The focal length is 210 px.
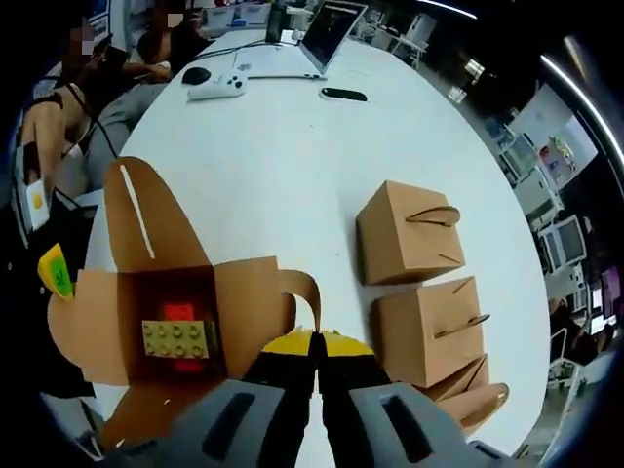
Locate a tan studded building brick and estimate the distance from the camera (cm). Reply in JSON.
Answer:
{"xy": [175, 337], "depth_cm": 12.1}

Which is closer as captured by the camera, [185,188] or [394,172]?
[185,188]

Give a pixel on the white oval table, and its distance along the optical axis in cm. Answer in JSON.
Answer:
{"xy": [293, 145], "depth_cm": 31.2}

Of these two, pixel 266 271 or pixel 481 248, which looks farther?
pixel 481 248

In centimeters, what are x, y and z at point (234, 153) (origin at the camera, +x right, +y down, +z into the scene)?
(-12.7, -12.6, 28.1)

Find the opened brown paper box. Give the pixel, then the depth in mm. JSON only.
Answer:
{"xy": [246, 307], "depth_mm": 122}

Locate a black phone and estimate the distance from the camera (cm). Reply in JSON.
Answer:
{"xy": [342, 95], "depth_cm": 41.2}

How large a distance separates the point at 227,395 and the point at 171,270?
0.116 m

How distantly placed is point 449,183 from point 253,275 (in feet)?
1.446

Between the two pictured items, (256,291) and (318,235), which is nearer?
(256,291)

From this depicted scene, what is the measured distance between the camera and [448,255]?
182 millimetres

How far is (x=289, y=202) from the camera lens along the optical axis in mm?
265

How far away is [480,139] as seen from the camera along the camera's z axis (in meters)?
0.620

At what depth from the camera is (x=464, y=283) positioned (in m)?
0.172

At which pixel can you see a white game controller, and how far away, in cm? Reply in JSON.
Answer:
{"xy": [217, 88], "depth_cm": 31.2}

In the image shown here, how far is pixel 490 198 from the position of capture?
421 millimetres

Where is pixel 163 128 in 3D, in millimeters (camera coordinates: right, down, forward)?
(-300, -210, 277)

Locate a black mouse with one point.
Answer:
(195, 75)

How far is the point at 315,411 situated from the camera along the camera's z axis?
0.165 m

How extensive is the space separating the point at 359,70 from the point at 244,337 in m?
0.833

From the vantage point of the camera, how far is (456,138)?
1.682ft

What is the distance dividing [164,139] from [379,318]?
444mm

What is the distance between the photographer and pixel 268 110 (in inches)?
13.45
